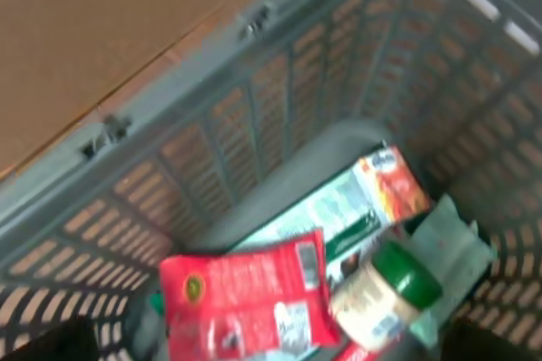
Q1. If a scanner swept across the photo starting from its right edge, which would it reach first, the green lid or the printed barcode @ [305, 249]?
A1. the green lid

Q2. If the green lid were pushed a little toward the left edge of the frame, would it get farther from the centre?
A2. no

Q3. Looking from the camera, on which side of the red foil packet @ [245, 299] would you fail to find the orange-printed packet @ [383, 172], left or right?
A3. left

Q4. In a horizontally mirrored copy of this shot, the orange-printed packet @ [383, 172] sits on which side of the red foil packet @ [245, 299], right or left?
A4. left

